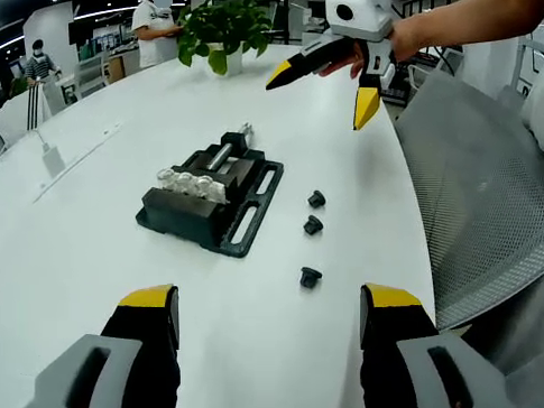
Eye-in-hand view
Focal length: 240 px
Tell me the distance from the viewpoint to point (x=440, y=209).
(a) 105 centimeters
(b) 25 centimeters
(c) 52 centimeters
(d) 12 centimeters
(b) 25 centimeters
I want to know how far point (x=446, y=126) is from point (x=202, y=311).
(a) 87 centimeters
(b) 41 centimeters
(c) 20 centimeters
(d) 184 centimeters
(b) 41 centimeters
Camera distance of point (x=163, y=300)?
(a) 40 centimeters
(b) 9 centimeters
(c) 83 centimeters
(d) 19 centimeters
(b) 9 centimeters
